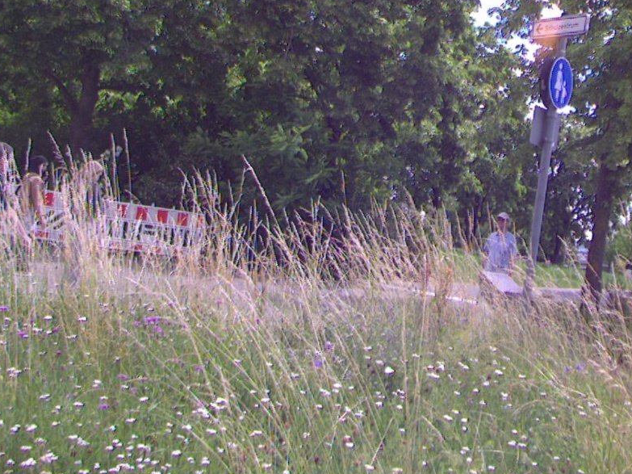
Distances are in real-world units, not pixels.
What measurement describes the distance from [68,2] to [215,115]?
4099mm

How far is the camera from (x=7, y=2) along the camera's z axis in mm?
16508

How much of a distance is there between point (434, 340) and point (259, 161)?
11.6 metres

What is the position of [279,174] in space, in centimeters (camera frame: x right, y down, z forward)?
(-76, -134, 1782)

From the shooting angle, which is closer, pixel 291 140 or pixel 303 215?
pixel 291 140

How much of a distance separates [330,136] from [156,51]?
437cm

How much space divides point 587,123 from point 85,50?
12345 mm

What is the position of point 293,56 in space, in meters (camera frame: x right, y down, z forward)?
(-0.45, -3.73, 17.31)

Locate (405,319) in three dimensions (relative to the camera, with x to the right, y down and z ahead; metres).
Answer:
(0.58, 0.51, 5.13)

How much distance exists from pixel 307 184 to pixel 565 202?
33.5 meters

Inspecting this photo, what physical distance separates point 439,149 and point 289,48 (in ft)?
16.7

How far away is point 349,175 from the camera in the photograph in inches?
702

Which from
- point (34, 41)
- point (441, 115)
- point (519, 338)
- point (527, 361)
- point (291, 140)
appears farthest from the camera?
point (441, 115)

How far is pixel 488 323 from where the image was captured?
604 centimetres

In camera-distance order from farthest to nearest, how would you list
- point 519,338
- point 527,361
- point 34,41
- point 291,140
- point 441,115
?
point 441,115 → point 34,41 → point 291,140 → point 527,361 → point 519,338

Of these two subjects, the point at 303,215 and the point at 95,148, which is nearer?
the point at 303,215

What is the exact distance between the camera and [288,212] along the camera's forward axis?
1678cm

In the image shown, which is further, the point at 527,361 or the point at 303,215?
the point at 303,215

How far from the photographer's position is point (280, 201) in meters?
16.8

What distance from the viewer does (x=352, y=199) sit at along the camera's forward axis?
18.7 metres

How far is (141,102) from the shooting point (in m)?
20.1

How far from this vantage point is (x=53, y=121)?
21.9 metres

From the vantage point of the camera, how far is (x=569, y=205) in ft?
157
